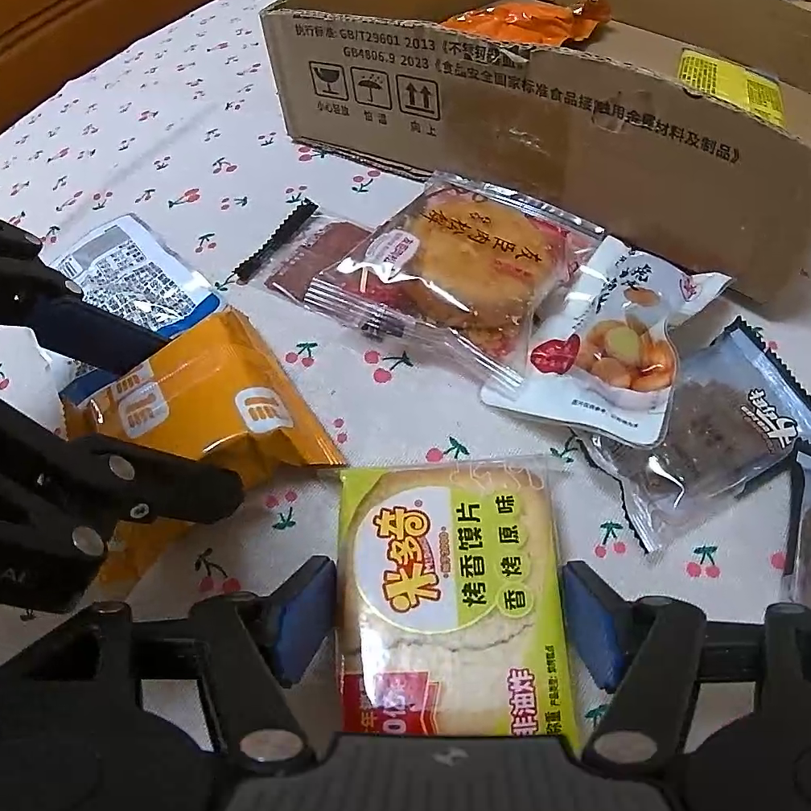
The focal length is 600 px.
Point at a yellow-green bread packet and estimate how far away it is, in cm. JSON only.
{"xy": [450, 635], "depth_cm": 12.9}
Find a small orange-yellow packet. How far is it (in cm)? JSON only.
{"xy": [535, 21], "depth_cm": 29.2}
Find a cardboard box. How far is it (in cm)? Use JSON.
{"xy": [598, 130], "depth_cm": 19.2}
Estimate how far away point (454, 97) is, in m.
0.212
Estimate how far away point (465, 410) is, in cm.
19.7
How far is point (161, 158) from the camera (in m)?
0.288
